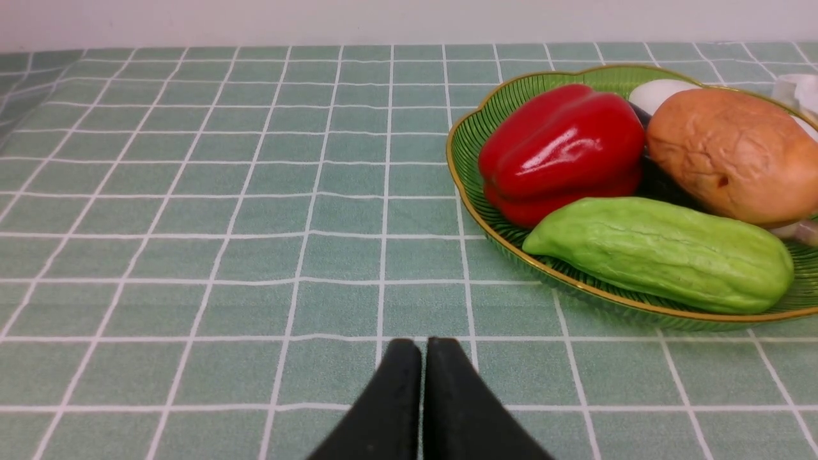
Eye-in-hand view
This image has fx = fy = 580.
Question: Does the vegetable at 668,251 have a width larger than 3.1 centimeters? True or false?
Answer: True

